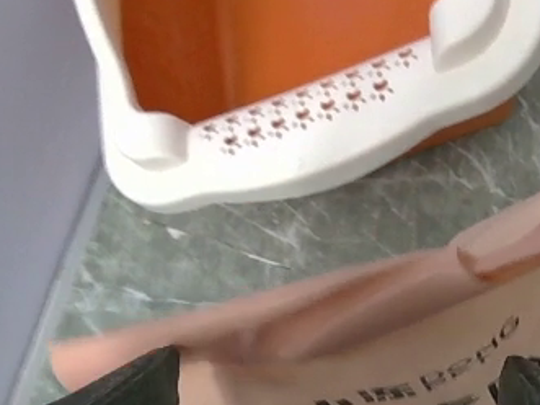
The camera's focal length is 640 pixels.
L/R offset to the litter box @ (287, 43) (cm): 5.9 left
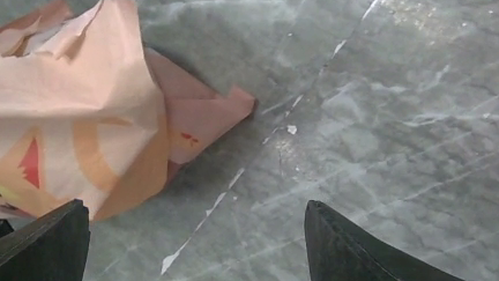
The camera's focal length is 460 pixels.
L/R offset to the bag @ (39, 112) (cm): 6.8 left
